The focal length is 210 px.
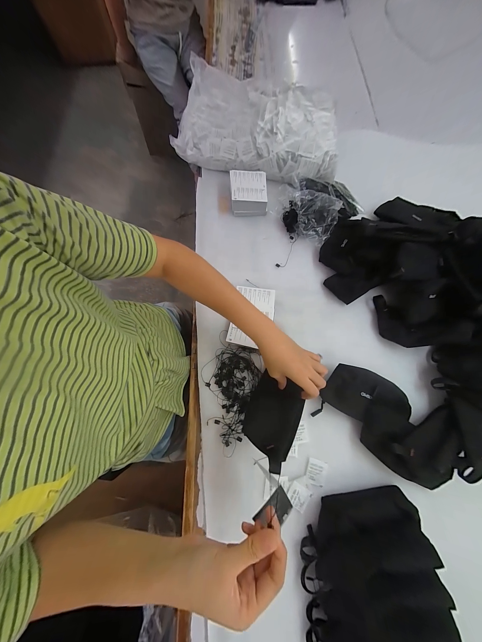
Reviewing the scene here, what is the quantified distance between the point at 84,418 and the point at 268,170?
2.134 feet

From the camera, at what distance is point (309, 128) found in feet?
1.78

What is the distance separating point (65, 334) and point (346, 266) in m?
0.55

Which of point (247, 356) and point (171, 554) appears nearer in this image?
point (171, 554)

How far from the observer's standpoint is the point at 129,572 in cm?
21.8

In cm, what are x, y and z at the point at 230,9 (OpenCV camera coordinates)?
(-4.3, -127.7, 85.3)

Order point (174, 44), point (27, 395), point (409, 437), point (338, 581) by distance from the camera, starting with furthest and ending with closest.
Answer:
1. point (174, 44)
2. point (409, 437)
3. point (338, 581)
4. point (27, 395)

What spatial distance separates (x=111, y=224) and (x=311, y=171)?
0.54 meters

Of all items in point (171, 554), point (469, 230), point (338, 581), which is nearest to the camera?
point (171, 554)

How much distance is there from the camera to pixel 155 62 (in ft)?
3.30

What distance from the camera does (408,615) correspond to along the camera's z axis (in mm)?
292

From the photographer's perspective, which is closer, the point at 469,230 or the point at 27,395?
the point at 27,395

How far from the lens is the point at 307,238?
53.8cm

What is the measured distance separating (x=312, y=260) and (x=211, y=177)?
37.6 cm

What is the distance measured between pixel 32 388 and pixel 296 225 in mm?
561

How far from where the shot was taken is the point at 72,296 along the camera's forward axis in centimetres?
23.0

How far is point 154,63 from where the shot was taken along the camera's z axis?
3.350 feet

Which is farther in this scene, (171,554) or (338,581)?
(338,581)

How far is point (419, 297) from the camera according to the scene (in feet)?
1.57

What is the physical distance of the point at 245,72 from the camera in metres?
0.78

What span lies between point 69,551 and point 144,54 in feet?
5.85

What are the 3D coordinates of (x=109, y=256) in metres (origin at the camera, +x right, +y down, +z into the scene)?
(-0.156, -0.077, 0.248)

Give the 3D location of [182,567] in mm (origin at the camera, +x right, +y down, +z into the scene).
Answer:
(-57, 242, 204)
